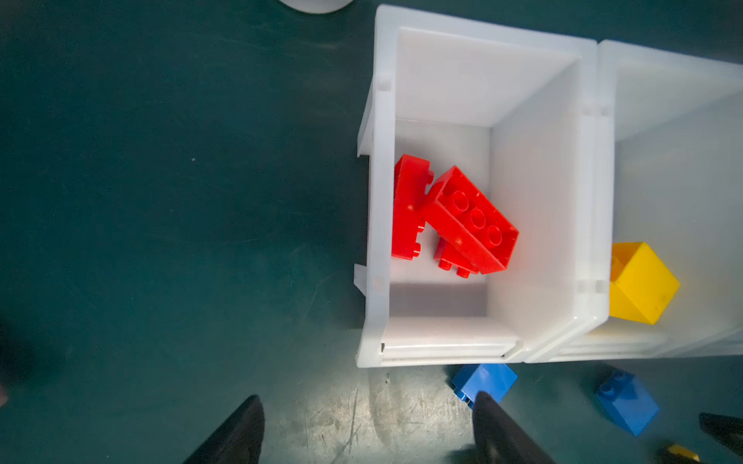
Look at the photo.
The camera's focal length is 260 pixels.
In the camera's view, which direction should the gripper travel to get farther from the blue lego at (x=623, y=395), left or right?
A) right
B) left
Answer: B
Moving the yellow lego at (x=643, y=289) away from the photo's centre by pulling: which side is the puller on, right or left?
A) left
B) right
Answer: B
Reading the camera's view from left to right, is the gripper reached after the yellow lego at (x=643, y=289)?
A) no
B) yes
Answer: A
